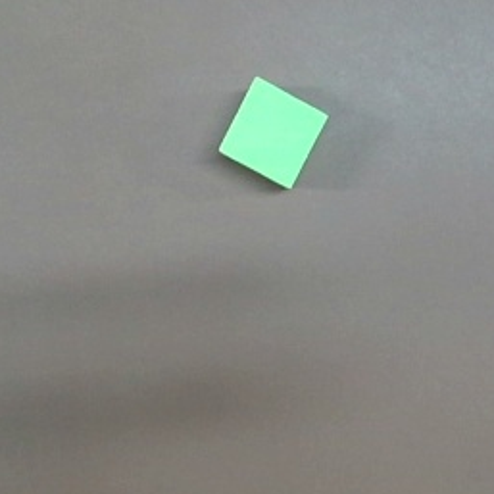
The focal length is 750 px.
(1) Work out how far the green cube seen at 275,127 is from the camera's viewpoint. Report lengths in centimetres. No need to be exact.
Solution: approx. 54cm
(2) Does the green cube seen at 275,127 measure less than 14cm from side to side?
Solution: yes
